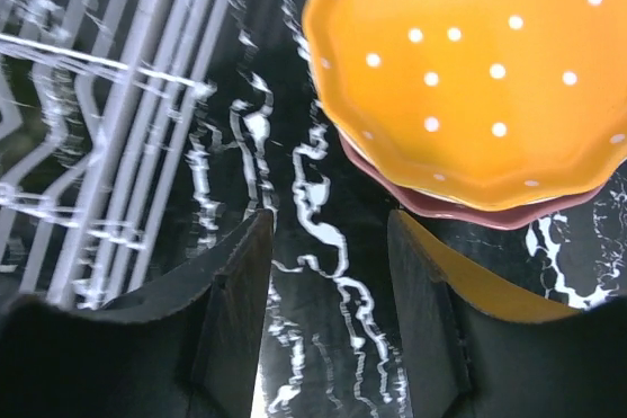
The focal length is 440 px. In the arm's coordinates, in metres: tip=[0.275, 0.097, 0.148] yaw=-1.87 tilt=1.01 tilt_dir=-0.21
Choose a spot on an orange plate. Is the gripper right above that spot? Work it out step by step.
Orange plate: at (499, 46)
Spot straight below the gripper: (364, 222)
Offset right in the image ≈ 0.080 m
Offset up in the image ≈ 0.094 m
Image right, in the arm's axes = (cos(yaw), sin(yaw)) = (cos(-1.87), sin(-1.87)) = (-0.295, -0.956)
Image up, in the arm's axes = (-sin(yaw), cos(yaw)) = (0.956, -0.295)
Move = offset right × image right + offset up × image up = 0.080 × (-0.295, -0.956) + 0.094 × (0.956, -0.295) = (0.066, -0.104) m
Goal = tip + move = (0.275, 0.097) + (0.066, -0.104) = (0.341, -0.007) m
Length of the move = √(0.066² + (-0.104)²) = 0.123 m
Lined up (within 0.02 m)? 0.123 ≥ 0.02, so no
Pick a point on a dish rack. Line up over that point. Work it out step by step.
Dish rack: at (95, 60)
Spot straight below the gripper: (364, 222)
Offset right in the image ≈ -0.195 m
Offset up in the image ≈ 0.120 m
Image right, in the arm's axes = (cos(yaw), sin(yaw)) = (cos(-1.87), sin(-1.87)) = (-0.295, -0.956)
Image up, in the arm's axes = (-sin(yaw), cos(yaw)) = (0.956, -0.295)
Move = offset right × image right + offset up × image up = -0.195 × (-0.295, -0.956) + 0.120 × (0.956, -0.295) = (0.172, 0.151) m
Goal = tip + move = (0.275, 0.097) + (0.172, 0.151) = (0.447, 0.248) m
Length of the move = √(0.172² + 0.151²) = 0.229 m
Lined up already (within 0.02 m)? 0.229 ≥ 0.02, so no
